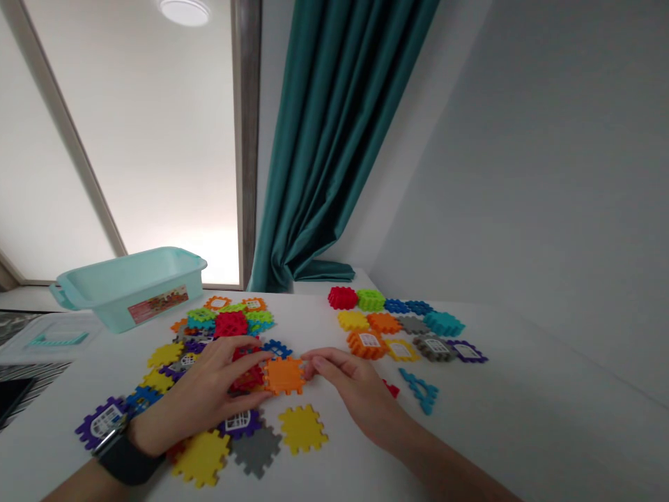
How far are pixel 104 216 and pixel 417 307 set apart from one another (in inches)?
59.03

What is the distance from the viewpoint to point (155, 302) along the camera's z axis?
0.352 metres

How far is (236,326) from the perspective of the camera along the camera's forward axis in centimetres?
38.0

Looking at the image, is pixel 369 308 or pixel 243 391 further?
pixel 369 308

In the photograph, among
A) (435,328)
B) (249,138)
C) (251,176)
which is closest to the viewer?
(435,328)

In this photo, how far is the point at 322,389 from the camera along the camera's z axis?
33.3 centimetres

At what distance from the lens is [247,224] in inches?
39.68

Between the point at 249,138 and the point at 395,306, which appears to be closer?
the point at 395,306

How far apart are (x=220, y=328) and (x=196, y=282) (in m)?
0.158

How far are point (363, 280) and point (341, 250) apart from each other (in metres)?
0.237

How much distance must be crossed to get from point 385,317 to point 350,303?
77mm

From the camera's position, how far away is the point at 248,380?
0.309 m

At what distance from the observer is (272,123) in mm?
785

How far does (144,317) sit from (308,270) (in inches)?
32.45

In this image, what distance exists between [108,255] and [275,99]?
1.344m

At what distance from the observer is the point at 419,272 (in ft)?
4.420

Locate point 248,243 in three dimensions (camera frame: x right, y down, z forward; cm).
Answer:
(-44.8, -5.6, 108.2)

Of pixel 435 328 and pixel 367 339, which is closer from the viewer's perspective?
pixel 367 339

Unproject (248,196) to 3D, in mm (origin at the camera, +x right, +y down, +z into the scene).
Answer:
(-384, -333, 928)

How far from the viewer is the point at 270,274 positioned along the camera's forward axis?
1.111 metres

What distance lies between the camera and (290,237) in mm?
974

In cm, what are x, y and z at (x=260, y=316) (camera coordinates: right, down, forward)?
(-15.5, 18.9, 44.3)

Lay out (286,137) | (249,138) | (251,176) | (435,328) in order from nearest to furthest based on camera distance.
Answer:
1. (435,328)
2. (286,137)
3. (249,138)
4. (251,176)
